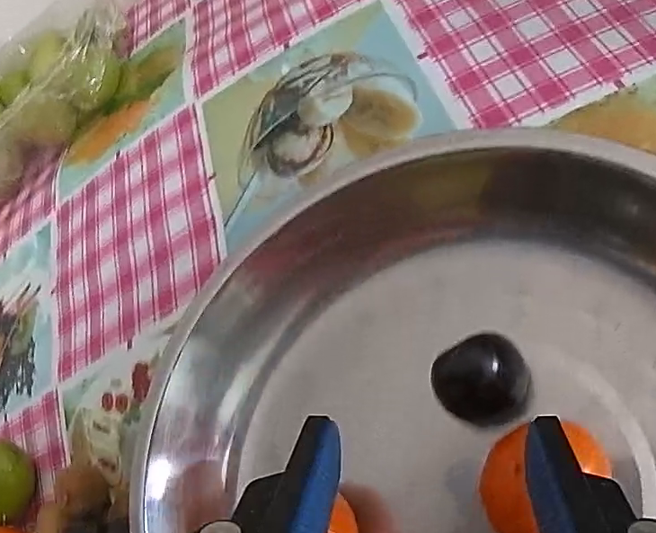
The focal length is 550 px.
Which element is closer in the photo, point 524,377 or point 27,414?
point 524,377

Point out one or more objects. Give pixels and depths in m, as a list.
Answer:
- dark plum (481, 377): 0.149 m

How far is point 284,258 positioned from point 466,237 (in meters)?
0.066

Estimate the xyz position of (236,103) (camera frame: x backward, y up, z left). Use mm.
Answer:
(-289, 88, 52)

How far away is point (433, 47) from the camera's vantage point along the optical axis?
0.242 m

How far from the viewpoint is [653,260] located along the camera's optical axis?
15.1cm

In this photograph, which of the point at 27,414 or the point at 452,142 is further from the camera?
the point at 27,414

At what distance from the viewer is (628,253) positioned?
0.158m

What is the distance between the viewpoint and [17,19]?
1.338 feet

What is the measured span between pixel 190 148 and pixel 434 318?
17.5 centimetres

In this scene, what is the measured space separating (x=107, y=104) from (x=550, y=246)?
0.326 metres

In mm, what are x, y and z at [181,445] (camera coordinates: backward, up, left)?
(-193, -65, 56)

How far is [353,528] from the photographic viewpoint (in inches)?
5.88

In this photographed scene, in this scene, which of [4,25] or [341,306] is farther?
[4,25]

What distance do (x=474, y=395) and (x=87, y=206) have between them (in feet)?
0.882

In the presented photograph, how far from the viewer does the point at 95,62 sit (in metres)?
0.337

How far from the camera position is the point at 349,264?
0.664 ft

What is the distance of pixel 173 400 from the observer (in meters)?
0.194
